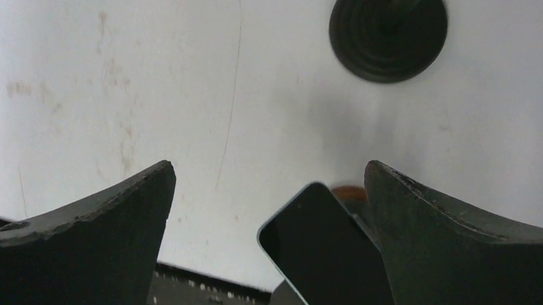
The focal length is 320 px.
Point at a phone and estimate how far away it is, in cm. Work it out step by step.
Location: (325, 255)
Opposite edges: (294, 289), (365, 233)
Apparent size = √((365 − 294)² + (289 − 233)²) = 90 px
True size ≈ 7.1 cm
Distance from the camera = focal length × true size / apparent size = 320 × 7.1 / 90 = 25.2 cm
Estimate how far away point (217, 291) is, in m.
0.359
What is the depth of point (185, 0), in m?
0.360
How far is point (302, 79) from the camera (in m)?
0.341
